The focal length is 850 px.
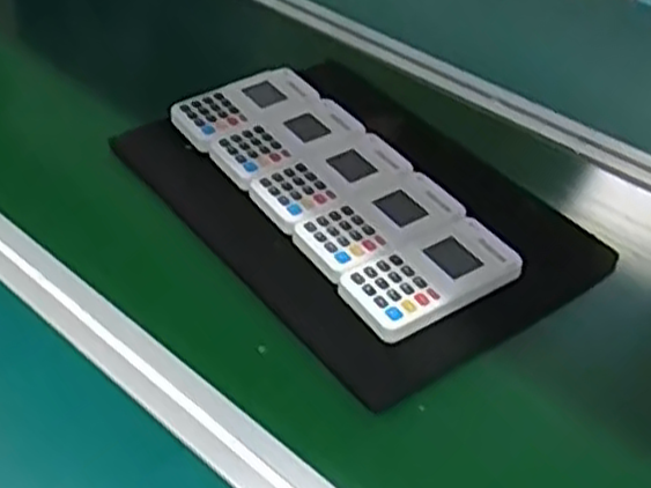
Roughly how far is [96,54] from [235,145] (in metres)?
1.127

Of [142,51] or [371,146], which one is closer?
[371,146]

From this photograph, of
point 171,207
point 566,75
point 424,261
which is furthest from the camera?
point 566,75

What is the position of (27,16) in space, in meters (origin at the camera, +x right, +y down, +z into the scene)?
(-0.532, -0.406, 1.496)

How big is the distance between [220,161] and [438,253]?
0.643 feet

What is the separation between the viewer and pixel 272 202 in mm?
642

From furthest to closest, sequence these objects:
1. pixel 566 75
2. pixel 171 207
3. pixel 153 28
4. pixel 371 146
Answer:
pixel 566 75 → pixel 153 28 → pixel 171 207 → pixel 371 146

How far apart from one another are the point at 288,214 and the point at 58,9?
1089 millimetres

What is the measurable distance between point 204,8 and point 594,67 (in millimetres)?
957

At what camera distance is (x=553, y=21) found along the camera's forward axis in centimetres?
222.8

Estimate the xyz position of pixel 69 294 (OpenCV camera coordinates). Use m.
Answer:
(-0.182, 0.036, 0.598)

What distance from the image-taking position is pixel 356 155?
67.8 cm

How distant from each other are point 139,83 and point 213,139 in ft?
4.027

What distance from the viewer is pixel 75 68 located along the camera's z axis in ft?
5.583

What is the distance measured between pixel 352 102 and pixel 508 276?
0.729 ft

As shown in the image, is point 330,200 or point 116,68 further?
point 116,68

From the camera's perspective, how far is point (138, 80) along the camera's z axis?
1839 millimetres

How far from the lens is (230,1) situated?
72.12 inches

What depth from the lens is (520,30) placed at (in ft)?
7.404

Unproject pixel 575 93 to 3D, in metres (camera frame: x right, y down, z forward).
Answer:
(0.621, -0.376, 2.145)

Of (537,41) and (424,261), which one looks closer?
(424,261)

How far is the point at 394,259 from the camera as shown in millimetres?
595

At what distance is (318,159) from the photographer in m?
0.675
